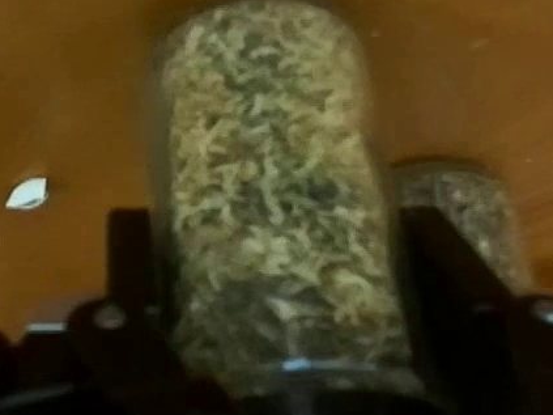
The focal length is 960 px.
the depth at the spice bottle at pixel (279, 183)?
~15.2 cm
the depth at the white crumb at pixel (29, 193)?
~23.3 cm
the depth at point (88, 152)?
~22.1 cm
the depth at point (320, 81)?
~16.6 cm
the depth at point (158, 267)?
~16.0 cm
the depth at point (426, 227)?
~16.5 cm
